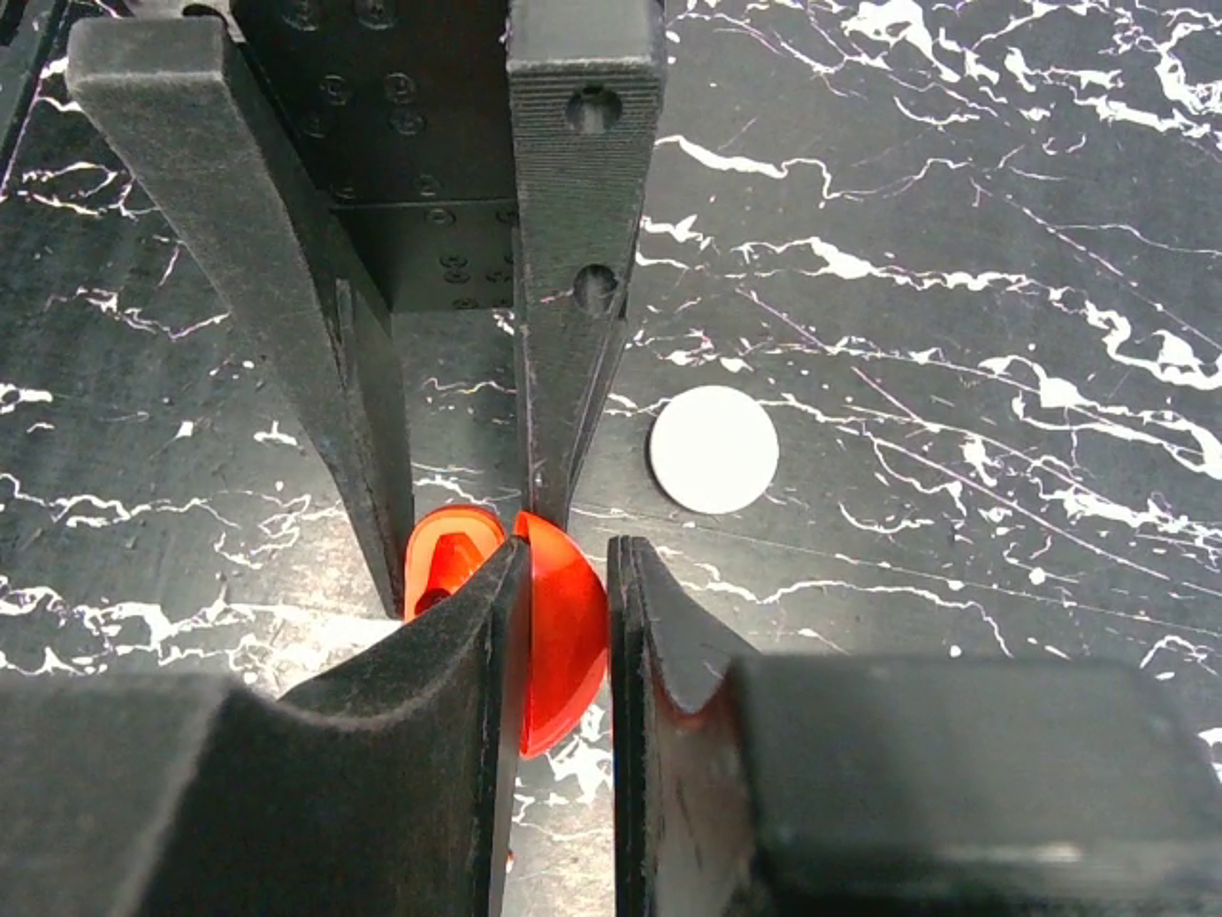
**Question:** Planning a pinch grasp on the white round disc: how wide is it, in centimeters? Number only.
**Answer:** 5.1

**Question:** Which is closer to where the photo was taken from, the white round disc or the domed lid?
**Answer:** domed lid

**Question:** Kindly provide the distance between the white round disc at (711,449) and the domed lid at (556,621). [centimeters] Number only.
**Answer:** 16.4

